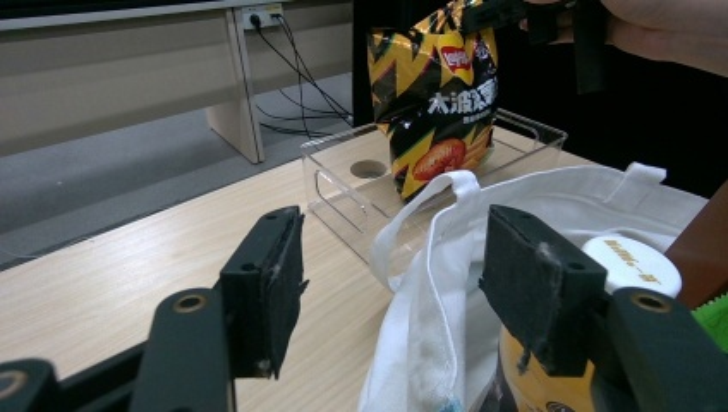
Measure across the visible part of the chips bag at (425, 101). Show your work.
Real size ≈ 13.1 cm
Edges: (372, 108), (497, 92)
Size in the image = √((497 - 372)² + (108 - 92)²) = 126 px
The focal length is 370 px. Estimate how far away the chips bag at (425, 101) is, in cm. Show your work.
Distance from the camera = focal length × real size / size in the image = 370 × 13.1 / 126 = 38.5 cm
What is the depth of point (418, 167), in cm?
40.1
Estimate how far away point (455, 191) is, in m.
0.199
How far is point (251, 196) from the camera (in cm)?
45.2
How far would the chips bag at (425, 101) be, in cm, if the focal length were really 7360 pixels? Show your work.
Distance from the camera = focal length × real size / size in the image = 7360 × 13.1 / 126 = 765.2 cm
